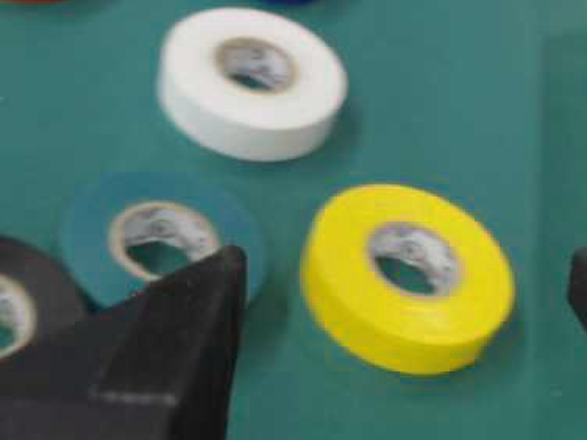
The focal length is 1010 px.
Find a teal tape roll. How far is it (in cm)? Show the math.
Location: (133, 209)
Endpoints: (59, 240), (261, 234)
Size in the image = √((261 - 59)² + (240 - 234)²) = 202 px
Actual size ≈ 7.1 cm
Distance = focal length · actual size / size in the image = 1010 · 7.1 / 202 = 35.5 cm
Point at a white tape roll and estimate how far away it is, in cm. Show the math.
Location: (250, 85)
Endpoints: (162, 55), (336, 113)
Size in the image = √((336 - 162)² + (113 - 55)²) = 183 px
Actual size ≈ 7.6 cm
Distance = focal length · actual size / size in the image = 1010 · 7.6 / 183 = 41.9 cm
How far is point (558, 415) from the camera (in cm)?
35.9
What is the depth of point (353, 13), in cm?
49.6
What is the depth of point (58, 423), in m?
0.089
